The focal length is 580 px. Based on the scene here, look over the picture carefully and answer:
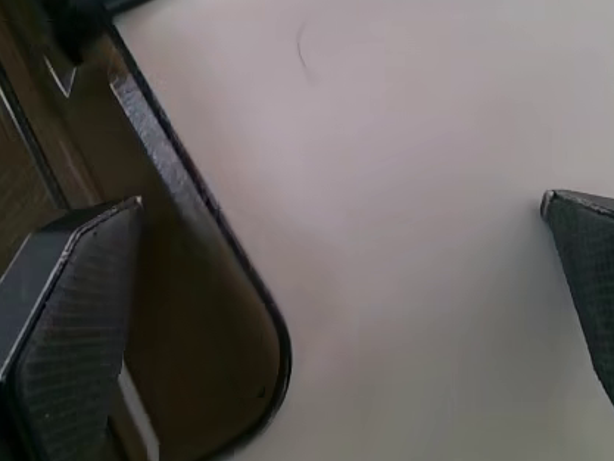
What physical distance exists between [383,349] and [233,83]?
0.057 metres

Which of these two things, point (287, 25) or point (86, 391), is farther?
point (287, 25)

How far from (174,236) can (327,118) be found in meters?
0.037

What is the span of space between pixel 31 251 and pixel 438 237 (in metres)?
0.067

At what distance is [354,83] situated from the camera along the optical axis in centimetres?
11.3

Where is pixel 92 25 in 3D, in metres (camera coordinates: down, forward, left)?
(-0.040, 0.107, 0.041)

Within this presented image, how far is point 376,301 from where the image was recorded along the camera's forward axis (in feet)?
0.331

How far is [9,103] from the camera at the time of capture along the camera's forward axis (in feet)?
0.333

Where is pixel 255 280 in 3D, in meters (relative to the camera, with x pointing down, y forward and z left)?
(0.008, 0.099, 0.009)

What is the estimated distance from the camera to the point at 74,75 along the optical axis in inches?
4.17

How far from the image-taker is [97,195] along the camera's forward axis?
9.9 centimetres

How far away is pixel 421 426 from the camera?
0.094 m

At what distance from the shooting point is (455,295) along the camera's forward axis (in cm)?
10.3

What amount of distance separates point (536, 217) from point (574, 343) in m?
0.022

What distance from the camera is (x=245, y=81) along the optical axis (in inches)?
4.40

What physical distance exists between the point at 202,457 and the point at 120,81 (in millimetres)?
67

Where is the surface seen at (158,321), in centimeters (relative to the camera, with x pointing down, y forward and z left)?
(1.5, 9.5, 2.4)

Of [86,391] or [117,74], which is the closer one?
[86,391]

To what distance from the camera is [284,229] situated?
4.06 inches
